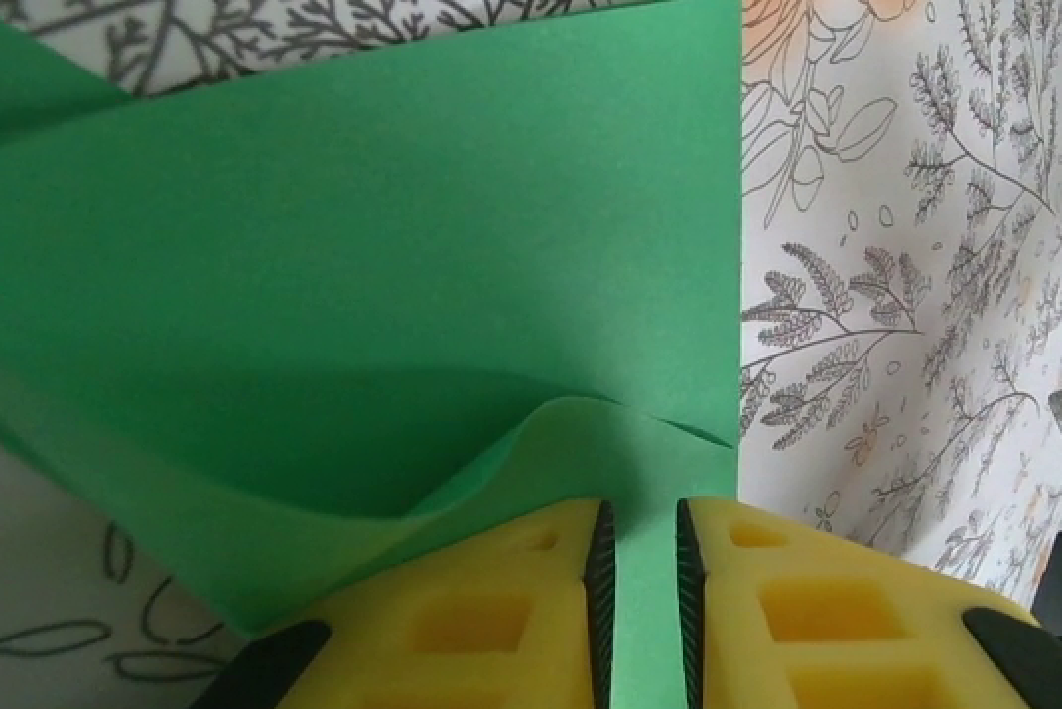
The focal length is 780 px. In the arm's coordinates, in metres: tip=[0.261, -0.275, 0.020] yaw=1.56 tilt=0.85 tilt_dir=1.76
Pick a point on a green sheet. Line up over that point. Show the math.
Green sheet: at (302, 300)
Going straight down, the gripper lands at: (618, 515)
Gap right in the picture ≈ -0.034 m
Gap up in the picture ≈ 0.039 m
Picture right, in the arm's axes = (cos(yaw), sin(yaw)) = (cos(1.56), sin(1.56)) = (0.011, 1.000)
Picture up, in the arm's axes = (-sin(yaw), cos(yaw)) = (-1.000, 0.011)
Move = gap right · picture right + gap up · picture up = -0.034 · (0.011, 1.000) + 0.039 · (-1.000, 0.011) = (-0.039, -0.034) m
Target = tip + move = (0.261, -0.275) + (-0.039, -0.034) = (0.222, -0.309) m
Distance to move = √((-0.039)² + (-0.034)²) = 0.052 m
Lined up to begin with (within 0.02 m)? 0.052 ≥ 0.02, so no
